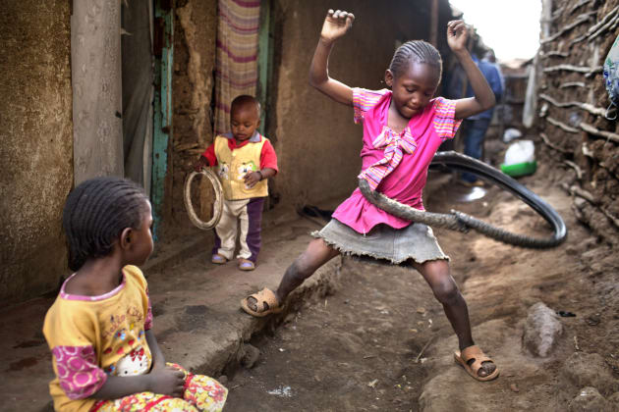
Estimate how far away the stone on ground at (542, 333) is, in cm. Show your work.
Endpoints: (542, 302), (542, 357)
True span: about 32.5 cm
Apparent span = 357 - 302 = 55 px
Focal length: about 520 px
Depth = focal length * true span / apparent span = 520 * 32.5 / 55 = 307.3 cm
